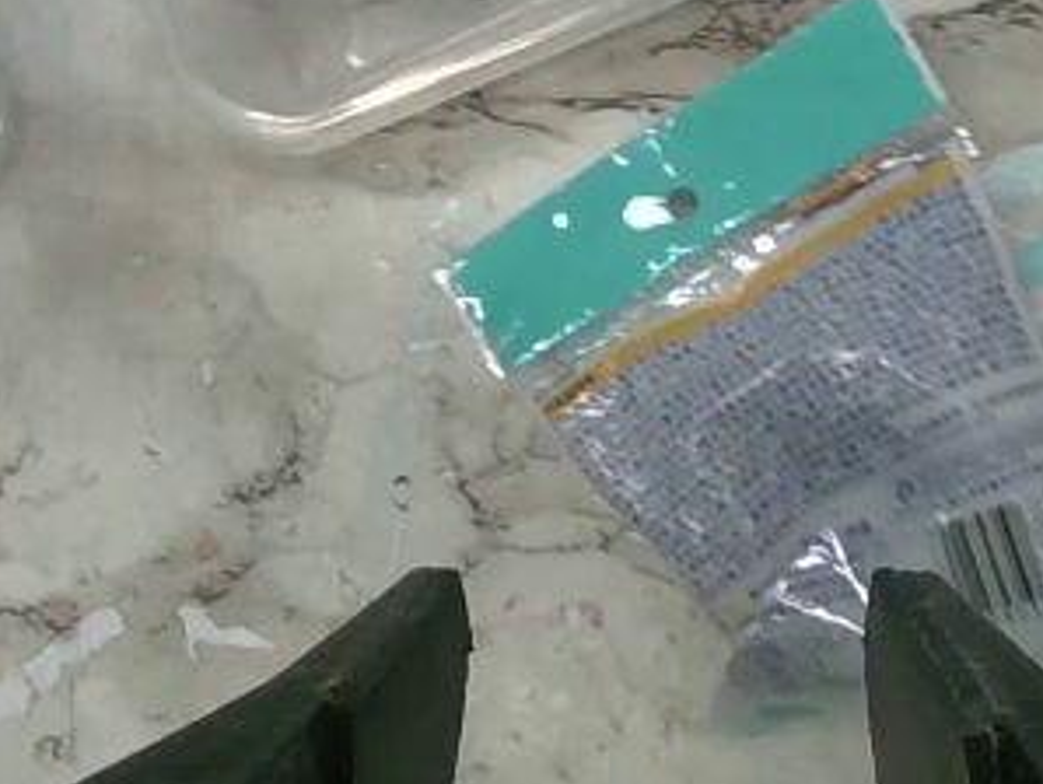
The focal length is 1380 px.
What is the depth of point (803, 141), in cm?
19.8
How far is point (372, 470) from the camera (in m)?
0.23
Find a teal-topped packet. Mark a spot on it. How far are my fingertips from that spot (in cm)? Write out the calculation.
Where the fingertips would meet: at (664, 596), depth ~ 14.9 cm
Teal-topped packet: at (764, 323), depth ~ 19.7 cm
Ahead = object depth - fingertip depth = 19.7 - 14.9 = 4.8 cm
Right of the fingertips ~ 1.2 cm
Down from the fingertips ~ -3.3 cm
Distance = sqrt(ahead**2 + right**2 + down**2) = sqrt(4.8**2 + 1.2**2 + (-3.3)**2) = 5.9 cm
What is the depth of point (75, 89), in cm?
23.7
